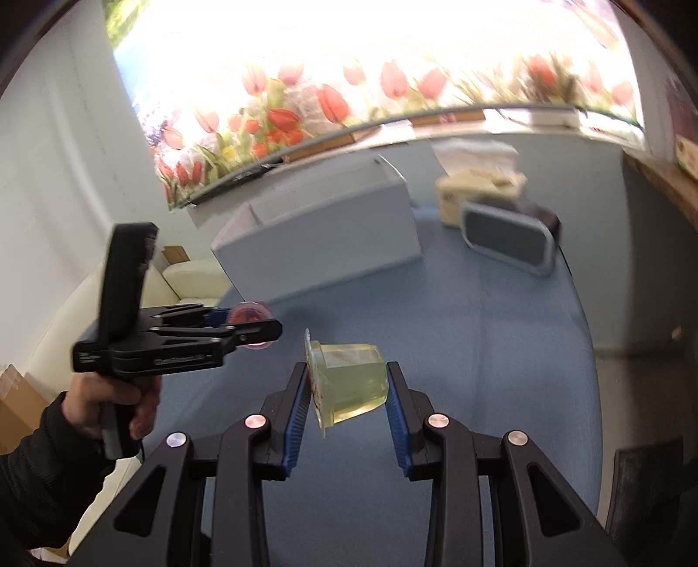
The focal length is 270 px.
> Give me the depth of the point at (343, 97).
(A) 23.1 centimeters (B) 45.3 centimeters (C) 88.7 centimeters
B
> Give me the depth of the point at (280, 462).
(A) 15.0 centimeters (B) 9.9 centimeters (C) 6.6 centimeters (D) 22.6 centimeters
C
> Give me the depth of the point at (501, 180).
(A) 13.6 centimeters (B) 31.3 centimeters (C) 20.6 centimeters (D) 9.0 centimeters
B
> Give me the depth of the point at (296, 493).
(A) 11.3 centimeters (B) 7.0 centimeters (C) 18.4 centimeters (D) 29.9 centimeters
C
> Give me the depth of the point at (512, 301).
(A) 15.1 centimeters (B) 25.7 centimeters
B
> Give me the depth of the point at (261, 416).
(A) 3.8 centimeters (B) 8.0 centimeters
B
